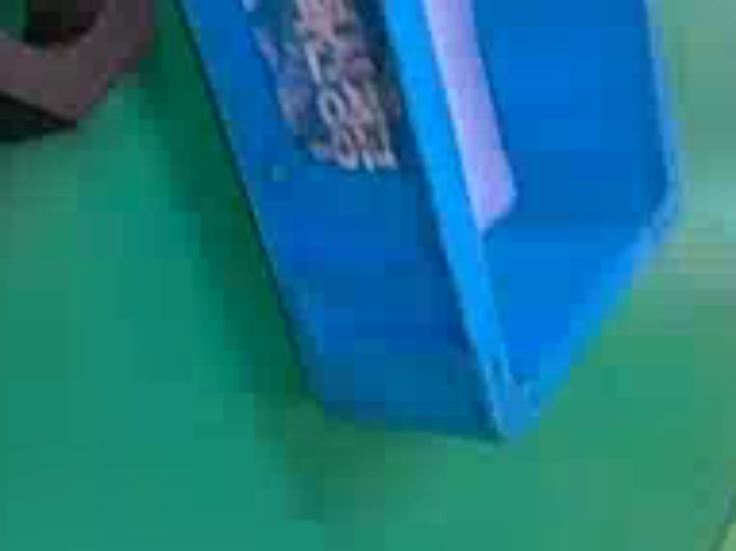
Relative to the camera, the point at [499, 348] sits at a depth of 338 mm.
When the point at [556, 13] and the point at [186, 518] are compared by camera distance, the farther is the point at [556, 13].
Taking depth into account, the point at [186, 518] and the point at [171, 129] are 163 mm apart.
